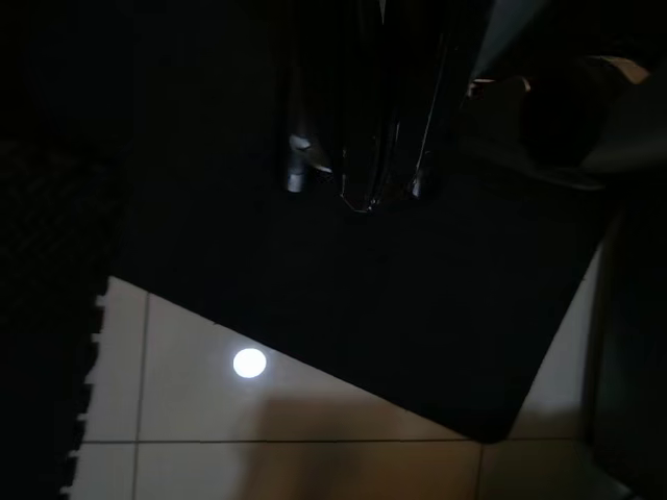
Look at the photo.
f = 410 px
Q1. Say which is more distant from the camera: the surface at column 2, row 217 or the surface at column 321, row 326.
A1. Between the surface at column 2, row 217 and the surface at column 321, row 326, the object deeper in the scene is the surface at column 321, row 326.

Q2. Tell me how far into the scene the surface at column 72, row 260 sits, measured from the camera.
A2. The distance from the camera to the surface at column 72, row 260 is 48.6 centimetres.

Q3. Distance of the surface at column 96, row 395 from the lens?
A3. The range from the camera to the surface at column 96, row 395 is 55.1 centimetres.

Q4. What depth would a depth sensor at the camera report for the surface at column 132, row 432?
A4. By my estimate, the surface at column 132, row 432 is 56.7 centimetres from the camera.

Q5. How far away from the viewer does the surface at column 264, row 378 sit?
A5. In camera coordinates, the surface at column 264, row 378 has a depth of 61.3 centimetres.

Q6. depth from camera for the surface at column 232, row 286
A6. The z-distance from the camera to the surface at column 232, row 286 is 59.8 centimetres.

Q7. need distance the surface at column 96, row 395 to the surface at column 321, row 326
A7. Between the surface at column 96, row 395 and the surface at column 321, row 326, the distance is 32.1 centimetres.

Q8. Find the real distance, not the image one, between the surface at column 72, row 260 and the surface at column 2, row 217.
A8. A string stretched from the surface at column 72, row 260 to the surface at column 2, row 217 would measure 10.1 centimetres.

